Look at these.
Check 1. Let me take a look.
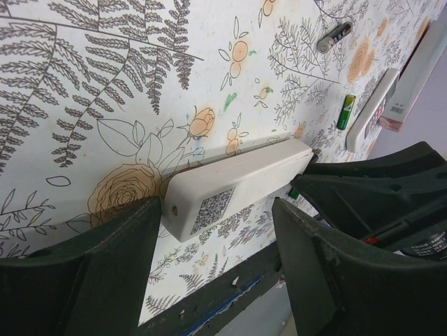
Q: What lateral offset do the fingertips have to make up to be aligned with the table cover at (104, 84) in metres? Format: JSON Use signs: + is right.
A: {"right_m": -0.041}
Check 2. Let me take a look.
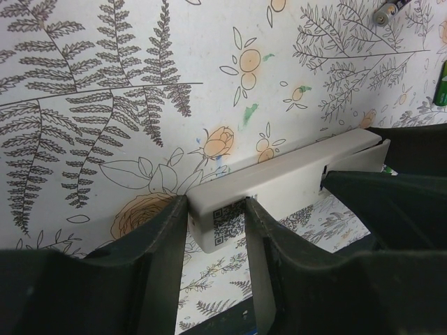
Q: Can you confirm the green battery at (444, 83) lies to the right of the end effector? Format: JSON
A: {"result": true}
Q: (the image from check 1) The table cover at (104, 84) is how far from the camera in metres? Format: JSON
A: {"result_m": 0.102}
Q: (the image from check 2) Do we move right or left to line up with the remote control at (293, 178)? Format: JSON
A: {"result": "right"}
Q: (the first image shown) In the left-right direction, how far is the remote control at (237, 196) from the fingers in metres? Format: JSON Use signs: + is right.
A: {"right_m": 0.014}
